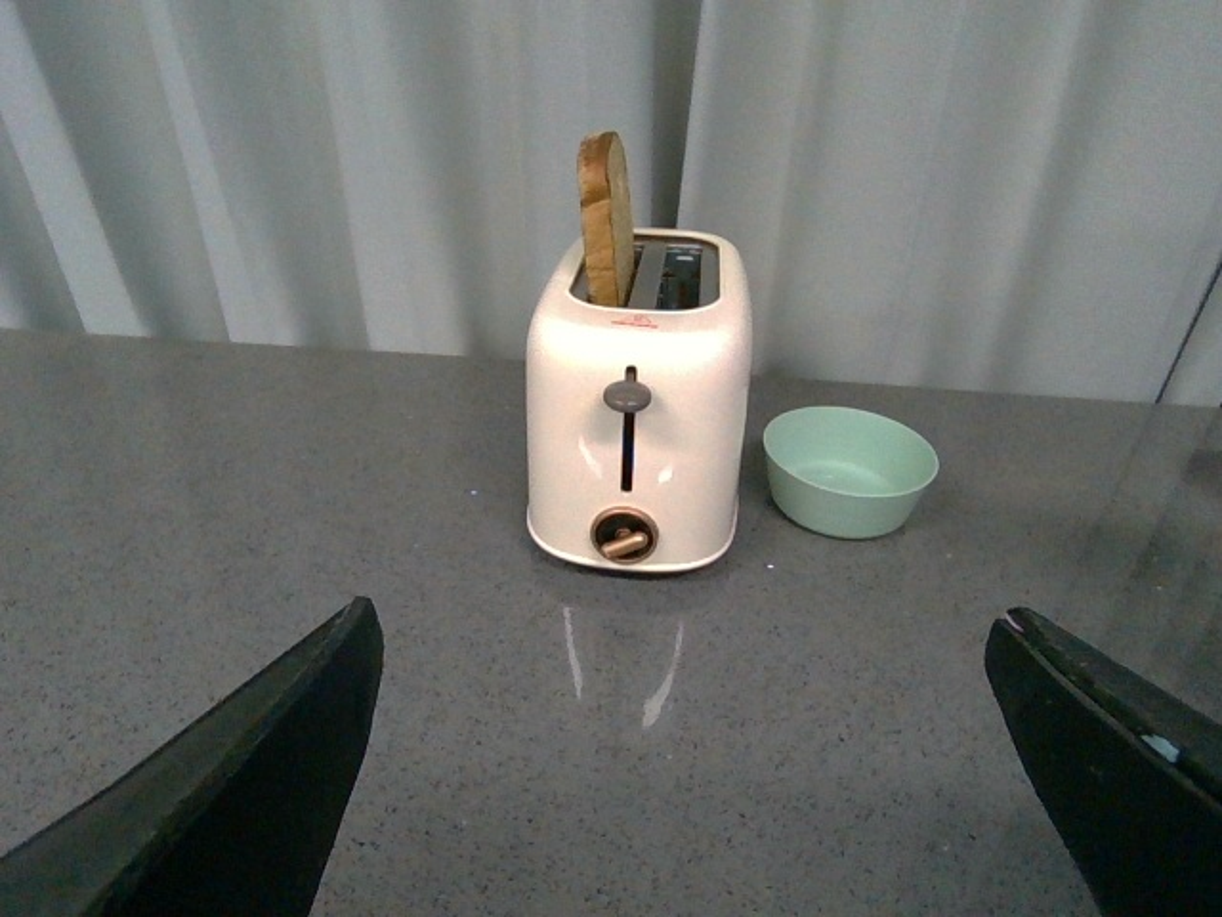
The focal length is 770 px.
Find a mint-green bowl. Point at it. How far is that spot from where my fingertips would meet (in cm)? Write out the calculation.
Where the fingertips would meet: pixel (676, 630), depth ≈ 10.2 cm
Mint-green bowl: pixel (850, 469), depth ≈ 58.8 cm
Forward = object depth - fingertip depth = 58.8 - 10.2 = 48.6 cm
Right of the fingertips ≈ 17.7 cm
Down from the fingertips ≈ -2.2 cm
Total distance = sqrt(forward^2 + right^2 + down^2) = sqrt(48.6^2 + 17.7^2 + (-2.2)^2) = 51.8 cm
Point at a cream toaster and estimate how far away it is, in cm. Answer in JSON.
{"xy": [638, 386], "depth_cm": 38.3}
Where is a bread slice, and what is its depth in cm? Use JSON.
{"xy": [600, 157], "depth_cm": 42.2}
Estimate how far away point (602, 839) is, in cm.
32.8
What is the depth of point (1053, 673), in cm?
8.6
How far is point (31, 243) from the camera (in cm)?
74.9
